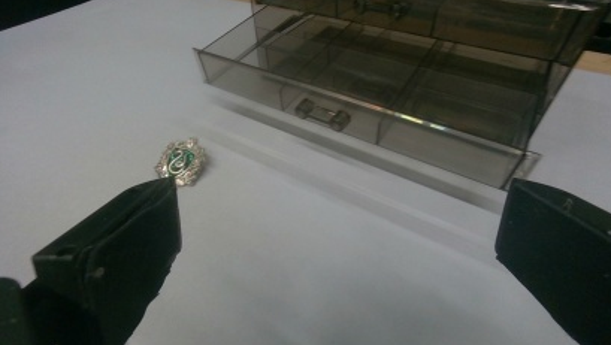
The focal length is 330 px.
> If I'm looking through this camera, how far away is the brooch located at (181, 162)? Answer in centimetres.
It's about 23 cm away.
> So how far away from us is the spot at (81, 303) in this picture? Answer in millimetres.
The depth is 55 mm.
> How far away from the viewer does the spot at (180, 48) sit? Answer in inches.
15 in or so.
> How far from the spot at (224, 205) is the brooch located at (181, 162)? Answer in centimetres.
Close to 5 cm.
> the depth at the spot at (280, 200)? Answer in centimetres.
I'd estimate 22 cm.
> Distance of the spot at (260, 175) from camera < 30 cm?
Yep.
